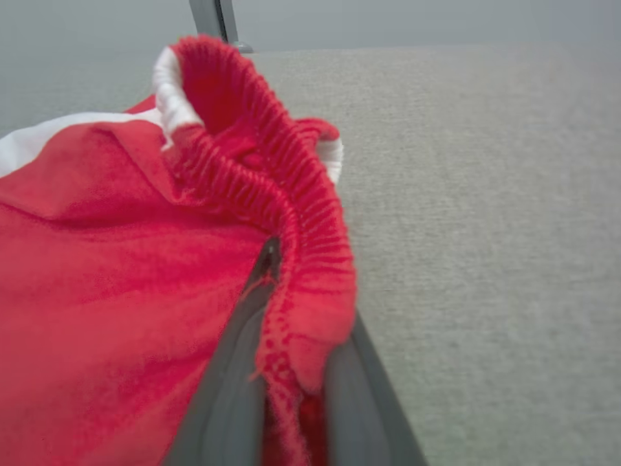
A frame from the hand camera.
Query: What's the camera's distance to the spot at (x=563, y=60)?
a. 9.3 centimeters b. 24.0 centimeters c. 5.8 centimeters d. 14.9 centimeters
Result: b. 24.0 centimeters
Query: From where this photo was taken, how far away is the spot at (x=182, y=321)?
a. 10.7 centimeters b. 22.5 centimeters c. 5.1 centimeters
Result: a. 10.7 centimeters
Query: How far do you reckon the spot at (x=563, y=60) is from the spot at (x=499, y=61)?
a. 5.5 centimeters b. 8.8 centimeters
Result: a. 5.5 centimeters
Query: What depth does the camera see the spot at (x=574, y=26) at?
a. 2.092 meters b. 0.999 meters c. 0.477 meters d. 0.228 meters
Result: c. 0.477 meters
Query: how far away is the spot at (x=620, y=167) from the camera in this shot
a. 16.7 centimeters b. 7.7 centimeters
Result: a. 16.7 centimeters
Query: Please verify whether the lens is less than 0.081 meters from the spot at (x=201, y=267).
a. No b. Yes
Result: a. No
